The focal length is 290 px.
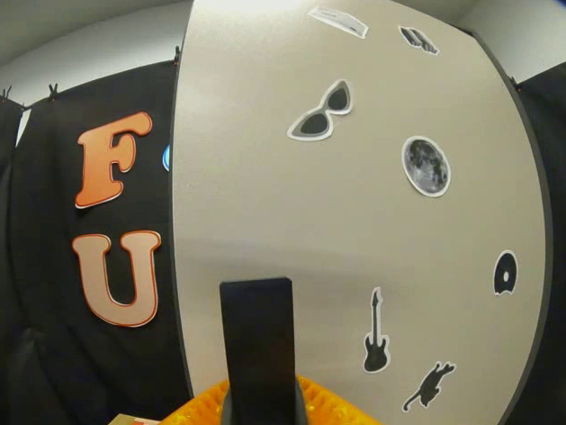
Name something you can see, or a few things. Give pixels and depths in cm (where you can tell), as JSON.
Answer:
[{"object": "dark upright handle", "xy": [258, 371], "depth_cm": 11.3}, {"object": "cabinet door", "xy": [310, 218]}, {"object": "cat", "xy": [429, 384]}, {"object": "guitar", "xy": [373, 339]}, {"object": "moon", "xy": [426, 166]}]

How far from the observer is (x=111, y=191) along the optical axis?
0.767 metres

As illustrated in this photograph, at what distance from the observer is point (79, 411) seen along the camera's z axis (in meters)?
0.632

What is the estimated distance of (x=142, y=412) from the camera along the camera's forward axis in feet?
2.230

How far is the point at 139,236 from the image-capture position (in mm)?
744

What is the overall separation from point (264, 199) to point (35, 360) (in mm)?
1101

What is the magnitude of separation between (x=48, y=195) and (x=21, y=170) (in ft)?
0.716

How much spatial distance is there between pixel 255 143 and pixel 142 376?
0.916 metres

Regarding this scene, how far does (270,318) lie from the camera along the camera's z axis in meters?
0.121

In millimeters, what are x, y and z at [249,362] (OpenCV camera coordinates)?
(-14, 75, 113)

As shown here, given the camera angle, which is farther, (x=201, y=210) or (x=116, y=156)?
(x=116, y=156)

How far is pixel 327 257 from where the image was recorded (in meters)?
0.166

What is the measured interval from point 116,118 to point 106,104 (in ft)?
0.323

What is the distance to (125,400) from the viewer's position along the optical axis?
68.7cm

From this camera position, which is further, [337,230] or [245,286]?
[337,230]

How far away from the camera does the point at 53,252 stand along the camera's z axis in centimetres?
75.1

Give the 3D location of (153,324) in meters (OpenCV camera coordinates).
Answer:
(-0.367, 0.353, 0.718)
